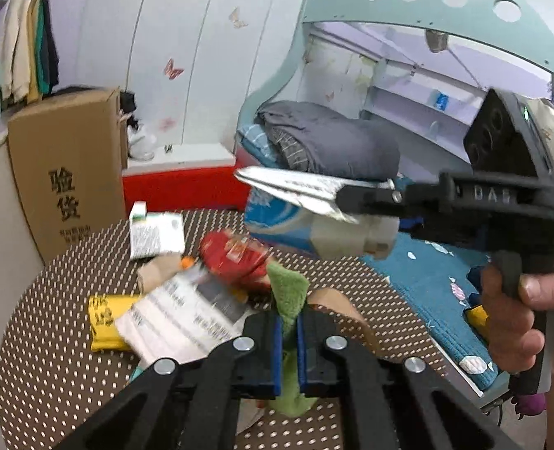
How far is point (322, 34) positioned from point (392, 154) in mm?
1030

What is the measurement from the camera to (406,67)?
164.4 cm

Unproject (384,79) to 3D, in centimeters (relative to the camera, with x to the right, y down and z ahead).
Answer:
(94.8, -131.2, 186.1)

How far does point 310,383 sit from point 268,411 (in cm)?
17.8

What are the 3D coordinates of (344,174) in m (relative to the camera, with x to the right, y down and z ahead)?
(0.392, -0.295, 1.424)

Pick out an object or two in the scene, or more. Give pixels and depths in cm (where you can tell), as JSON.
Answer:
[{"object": "yellow packet", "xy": [104, 320], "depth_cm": 19.6}, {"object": "green cloth-like scrap", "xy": [287, 296]}, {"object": "printed sheet", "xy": [176, 317]}, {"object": "grey quilt", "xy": [325, 139], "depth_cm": 132.9}]

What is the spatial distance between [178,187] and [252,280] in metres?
1.239

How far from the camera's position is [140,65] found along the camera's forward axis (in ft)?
3.642

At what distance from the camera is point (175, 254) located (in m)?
0.305

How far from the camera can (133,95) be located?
3.736 ft

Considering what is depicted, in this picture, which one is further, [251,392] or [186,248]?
[186,248]

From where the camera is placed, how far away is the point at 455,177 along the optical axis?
0.097 m

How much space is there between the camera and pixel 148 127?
4.189 ft

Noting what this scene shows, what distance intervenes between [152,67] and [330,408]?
5.468 ft

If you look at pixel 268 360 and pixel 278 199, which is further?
pixel 278 199

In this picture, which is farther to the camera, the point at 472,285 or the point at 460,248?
the point at 460,248

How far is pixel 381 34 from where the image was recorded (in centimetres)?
161.2

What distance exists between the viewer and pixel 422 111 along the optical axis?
1.604m
